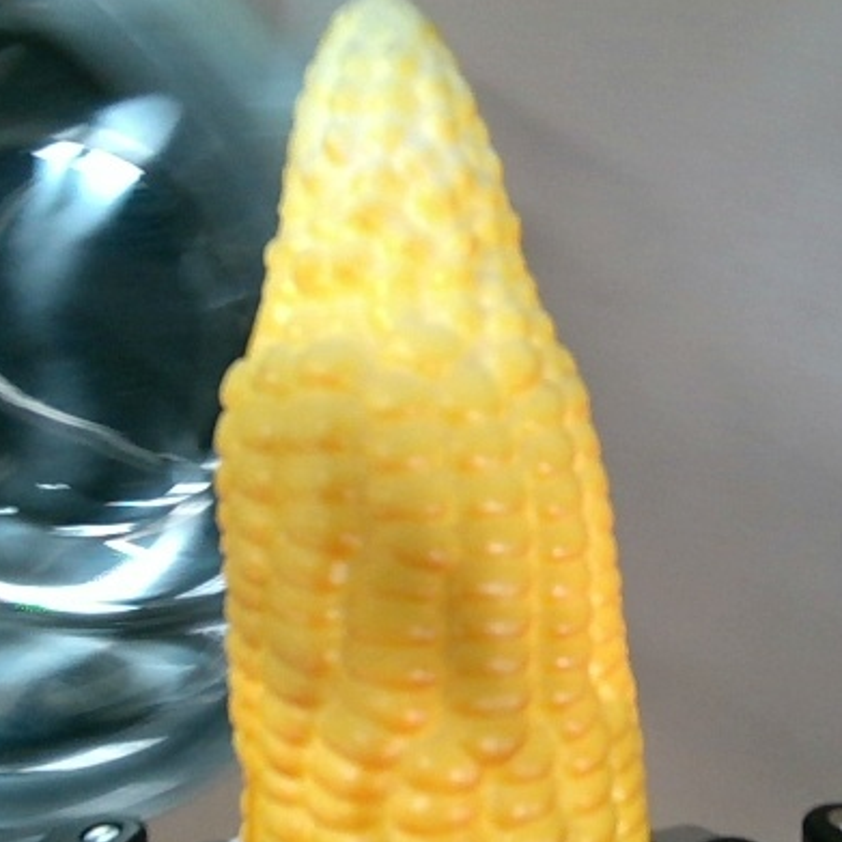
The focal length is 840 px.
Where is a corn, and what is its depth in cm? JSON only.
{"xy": [440, 744], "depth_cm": 8.4}
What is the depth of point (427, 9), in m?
0.275
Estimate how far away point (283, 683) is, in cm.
8.5
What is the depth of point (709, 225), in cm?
29.4
